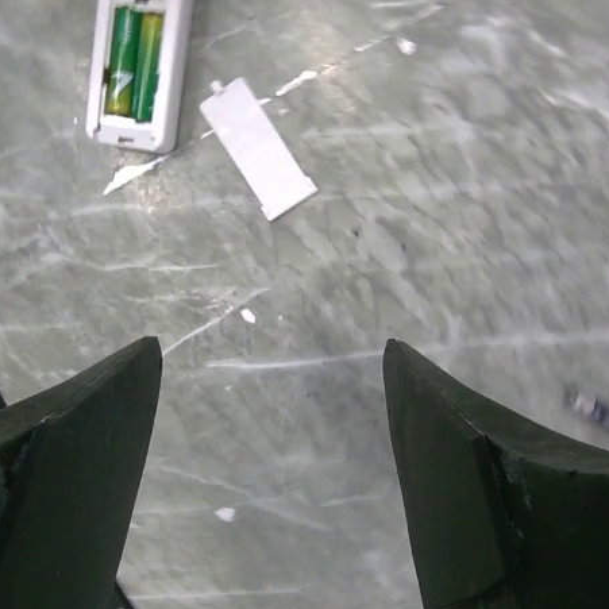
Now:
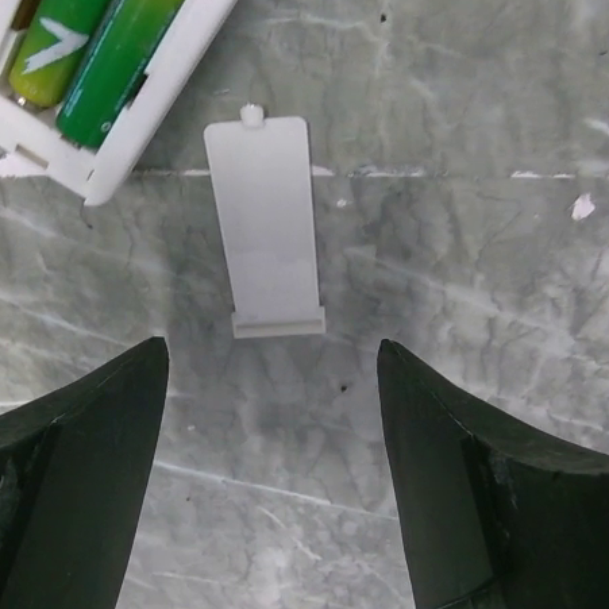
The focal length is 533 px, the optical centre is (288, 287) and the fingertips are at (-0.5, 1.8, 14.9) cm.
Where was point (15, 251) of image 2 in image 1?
[136, 229]
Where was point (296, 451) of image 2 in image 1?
[358, 307]
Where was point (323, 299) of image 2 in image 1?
[306, 172]
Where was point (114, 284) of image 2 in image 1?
[192, 224]
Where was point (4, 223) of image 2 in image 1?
[126, 214]
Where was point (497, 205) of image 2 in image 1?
[362, 70]
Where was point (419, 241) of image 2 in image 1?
[335, 110]
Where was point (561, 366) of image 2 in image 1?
[480, 147]
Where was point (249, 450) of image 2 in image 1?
[327, 321]
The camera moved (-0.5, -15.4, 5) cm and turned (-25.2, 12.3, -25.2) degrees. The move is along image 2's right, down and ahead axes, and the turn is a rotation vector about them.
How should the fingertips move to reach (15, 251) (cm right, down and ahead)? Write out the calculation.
Same point in image 1: (136, 229)
Lens distortion: small
Corrected for the turn = (136, 229) rotated by (25.2, -12.3, 25.2) degrees = (72, -165)
Disparity in y = -165 - 251 = -416 px
Pixels from centre = -165 - 287 = -452 px
Depth = (focal length * move down - pixels from centre * move ahead) / disparity = (533 * (-15.4) - (-452) * 5) / (-416) = (-8208.2 - (-2260)) / (-416) = -5948.2 / (-416) = 14.3 cm
Right of the camera = (x - centre x) * depth / focal length = (15 - 288) * 14.3 / 533 = -7.3 cm
Down from the camera = (y - centre y) * depth / focal length = (251 - 287) * 14.3 / 533 = -1.0 cm
From the fingertips = (right, down, depth) - fingertips = (-7.3, -1.0, 14.3) - (-0.5, 1.8, 14.9) = (-6.8, -2.8, -0.6) cm
Would closing now pinch that exact spot? no
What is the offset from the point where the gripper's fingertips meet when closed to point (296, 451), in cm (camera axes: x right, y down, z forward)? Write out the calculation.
Same point in image 1: (358, 307)
Lens distortion: small
Corrected for the turn = (358, 307) rotated by (25.2, -12.3, 25.2) degrees = (284, 73)
Disparity in y = 73 - 451 = -378 px
Pixels from centre = 73 - 287 = -214 px
Depth = (focal length * move down - pixels from centre * move ahead) / disparity = (533 * (-15.4) - (-214) * 5) / (-378) = (-8208.2 - (-1070)) / (-378) = -7138.2 / (-378) = 18.9 cm
Right of the camera = (x - centre x) * depth / focal length = (296 - 288) * 18.9 / 533 = 0.3 cm
Down from the camera = (y - centre y) * depth / focal length = (451 - 287) * 18.9 / 533 = 5.8 cm
From the fingertips = (right, down, depth) - fingertips = (0.3, 5.8, 18.9) - (-0.5, 1.8, 14.9) = (0.8, 4.0, 4.0) cm
Would closing now pinch that exact spot? no
